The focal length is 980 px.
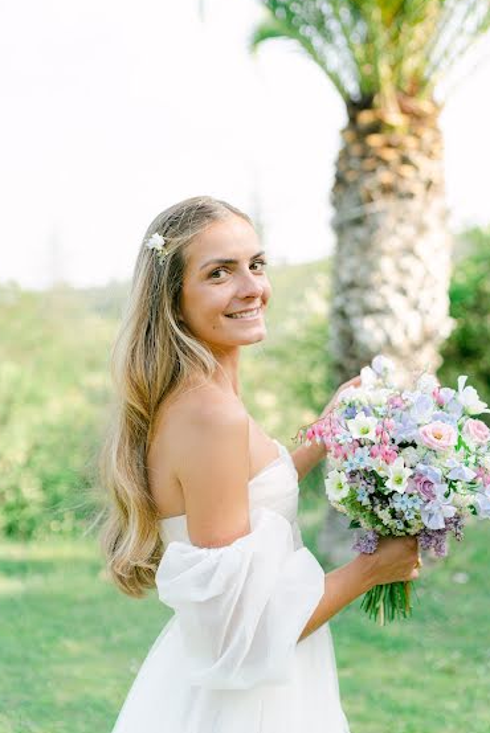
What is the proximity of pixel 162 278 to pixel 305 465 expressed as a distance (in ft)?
2.48

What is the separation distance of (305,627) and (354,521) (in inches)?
12.3

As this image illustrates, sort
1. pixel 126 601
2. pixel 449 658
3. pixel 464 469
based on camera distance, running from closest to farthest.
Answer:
pixel 464 469 → pixel 449 658 → pixel 126 601

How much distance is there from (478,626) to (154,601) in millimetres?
2345

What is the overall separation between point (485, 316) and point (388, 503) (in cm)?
827

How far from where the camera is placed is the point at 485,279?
10.3m

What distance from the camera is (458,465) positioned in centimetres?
236

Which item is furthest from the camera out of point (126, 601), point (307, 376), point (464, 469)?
point (307, 376)

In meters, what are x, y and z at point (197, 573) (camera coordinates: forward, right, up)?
(2.26, -0.11, -0.48)

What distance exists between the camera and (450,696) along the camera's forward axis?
212 inches

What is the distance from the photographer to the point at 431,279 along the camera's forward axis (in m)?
7.19

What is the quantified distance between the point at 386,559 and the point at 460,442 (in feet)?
1.12

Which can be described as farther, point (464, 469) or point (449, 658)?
point (449, 658)

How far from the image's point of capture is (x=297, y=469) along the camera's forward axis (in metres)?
2.91

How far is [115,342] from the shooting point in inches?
105

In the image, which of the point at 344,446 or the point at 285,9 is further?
the point at 285,9

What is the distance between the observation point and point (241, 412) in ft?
7.58

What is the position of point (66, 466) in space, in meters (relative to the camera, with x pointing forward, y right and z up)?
(9.43, -1.71, -0.96)

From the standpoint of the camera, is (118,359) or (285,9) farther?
(285,9)

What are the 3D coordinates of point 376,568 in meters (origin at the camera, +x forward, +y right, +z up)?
(2.39, 0.32, -0.49)

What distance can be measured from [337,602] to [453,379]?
28.3 feet

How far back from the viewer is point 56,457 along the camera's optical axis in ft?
31.0

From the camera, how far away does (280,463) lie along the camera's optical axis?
2.56 meters
